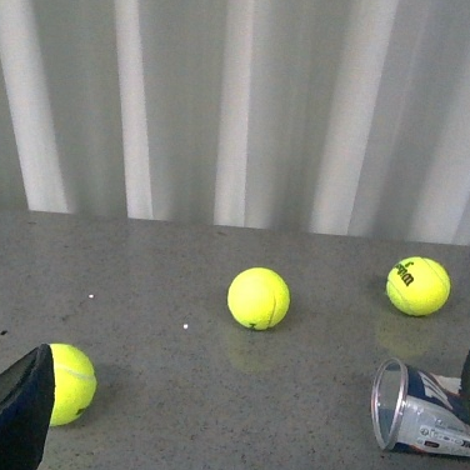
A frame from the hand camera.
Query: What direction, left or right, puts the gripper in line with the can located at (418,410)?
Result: right
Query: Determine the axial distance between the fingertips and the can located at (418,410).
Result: about 20.0 cm
